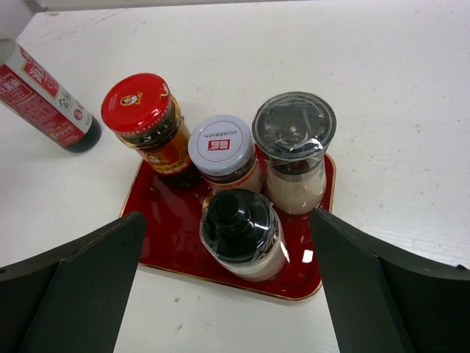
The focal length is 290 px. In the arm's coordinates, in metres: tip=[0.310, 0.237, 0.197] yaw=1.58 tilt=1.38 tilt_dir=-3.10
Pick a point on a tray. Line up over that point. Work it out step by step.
Tray: at (173, 248)
Where the gripper would land: (248, 248)
Offset right in the picture ≈ -0.106 m
Offset up in the picture ≈ 0.037 m
Picture right, in the arm's axes = (cos(yaw), sin(yaw)) = (cos(1.58), sin(1.58)) = (-0.009, 1.000)
Picture up, in the arm's axes = (-sin(yaw), cos(yaw)) = (-1.000, -0.009)
Move = offset right * picture right + offset up * picture up = -0.106 * (-0.009, 1.000) + 0.037 * (-1.000, -0.009) = (-0.036, -0.106) m
Goal = tip + move = (0.310, 0.237) + (-0.036, -0.106) = (0.274, 0.131) m
Distance to move = sqrt((-0.036)^2 + (-0.106)^2) = 0.112 m
Lined up already (within 0.02 m)? 0.112 >= 0.02, so no
